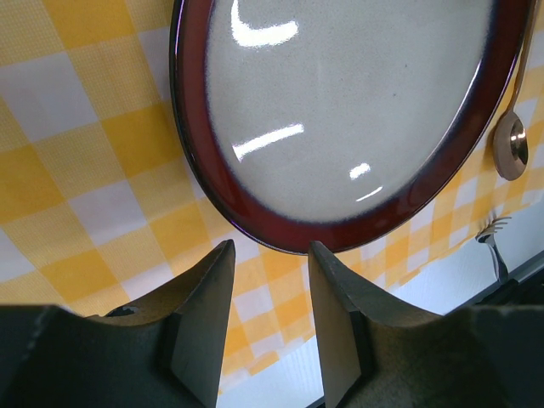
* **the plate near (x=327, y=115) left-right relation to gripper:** right
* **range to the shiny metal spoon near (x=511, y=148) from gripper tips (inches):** 8.9
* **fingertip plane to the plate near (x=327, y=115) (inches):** 2.5
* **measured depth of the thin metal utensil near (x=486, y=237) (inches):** 13.3
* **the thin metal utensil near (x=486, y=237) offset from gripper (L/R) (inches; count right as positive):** 8.6
